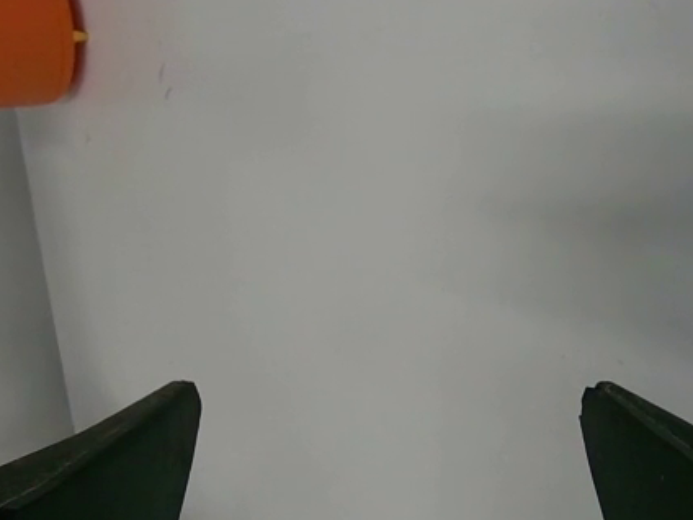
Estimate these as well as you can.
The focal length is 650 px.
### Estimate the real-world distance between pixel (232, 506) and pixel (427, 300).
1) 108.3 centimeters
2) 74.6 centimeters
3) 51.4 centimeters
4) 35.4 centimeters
4) 35.4 centimeters

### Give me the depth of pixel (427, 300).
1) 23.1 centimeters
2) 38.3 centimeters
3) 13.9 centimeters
2) 38.3 centimeters

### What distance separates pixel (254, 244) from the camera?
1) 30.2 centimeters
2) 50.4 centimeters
2) 50.4 centimeters

